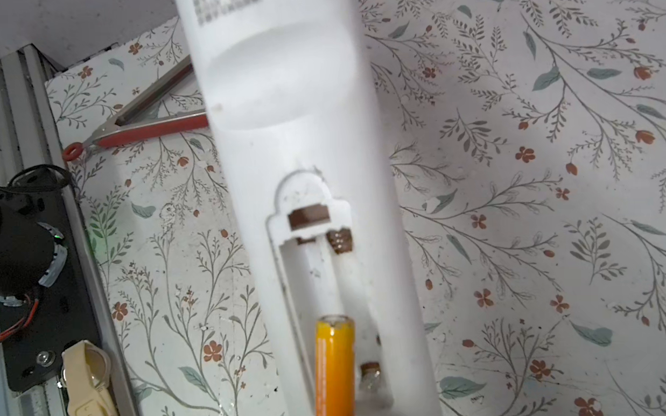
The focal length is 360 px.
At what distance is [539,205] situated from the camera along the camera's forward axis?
0.306m

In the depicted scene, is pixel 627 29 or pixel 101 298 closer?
pixel 101 298

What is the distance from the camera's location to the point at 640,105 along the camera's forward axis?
0.342 m

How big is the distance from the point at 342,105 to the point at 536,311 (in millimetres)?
248

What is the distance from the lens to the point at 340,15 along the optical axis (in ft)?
0.312

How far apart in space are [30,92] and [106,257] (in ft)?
0.860

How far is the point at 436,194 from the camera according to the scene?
0.322m

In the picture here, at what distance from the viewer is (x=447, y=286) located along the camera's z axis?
28.3cm

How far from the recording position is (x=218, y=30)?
9.8 centimetres

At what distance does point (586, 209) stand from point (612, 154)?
0.202 ft

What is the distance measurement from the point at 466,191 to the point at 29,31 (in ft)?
1.851

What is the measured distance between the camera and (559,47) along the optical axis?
1.265 ft

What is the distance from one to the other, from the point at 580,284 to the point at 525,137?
135mm

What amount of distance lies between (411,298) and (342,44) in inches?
2.59

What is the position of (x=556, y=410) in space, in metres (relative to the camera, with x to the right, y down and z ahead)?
(0.152, 0.129, 0.235)

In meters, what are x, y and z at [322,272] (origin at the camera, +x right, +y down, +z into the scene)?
(-0.003, 0.018, 0.103)

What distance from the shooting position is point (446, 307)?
27.5 centimetres

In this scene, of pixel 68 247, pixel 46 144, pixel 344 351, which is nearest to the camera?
pixel 344 351

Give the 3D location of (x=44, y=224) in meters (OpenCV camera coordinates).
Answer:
(-0.262, 0.015, 0.331)

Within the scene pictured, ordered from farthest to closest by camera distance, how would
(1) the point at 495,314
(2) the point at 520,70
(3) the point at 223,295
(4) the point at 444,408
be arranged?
(2) the point at 520,70, (3) the point at 223,295, (1) the point at 495,314, (4) the point at 444,408

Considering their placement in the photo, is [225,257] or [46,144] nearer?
[225,257]

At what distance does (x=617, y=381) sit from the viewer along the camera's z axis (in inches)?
9.40
